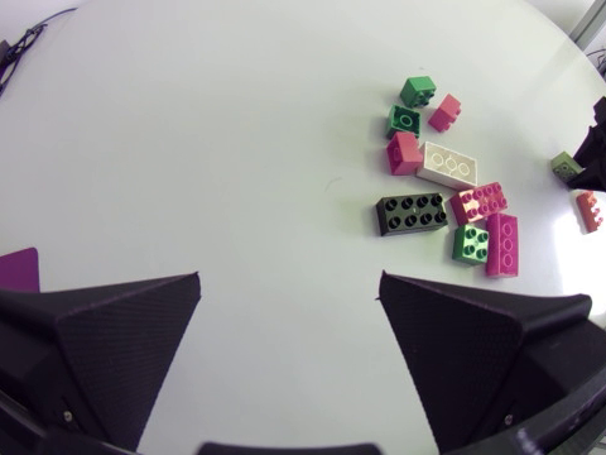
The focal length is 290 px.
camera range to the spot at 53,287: 8.6 inches
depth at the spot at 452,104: 10.3 inches
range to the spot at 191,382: 8.4 inches
